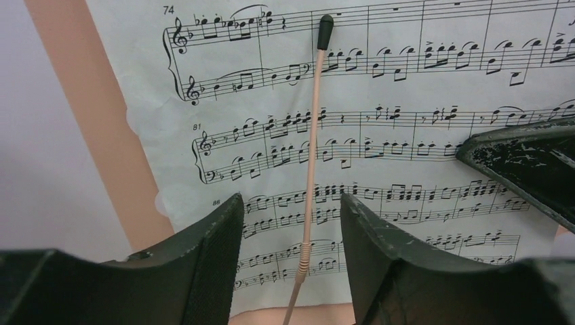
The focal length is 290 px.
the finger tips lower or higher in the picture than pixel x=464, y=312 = higher
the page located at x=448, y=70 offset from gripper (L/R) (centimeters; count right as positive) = 6.8
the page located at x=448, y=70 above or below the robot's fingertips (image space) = above
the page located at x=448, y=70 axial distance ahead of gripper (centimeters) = 3.1
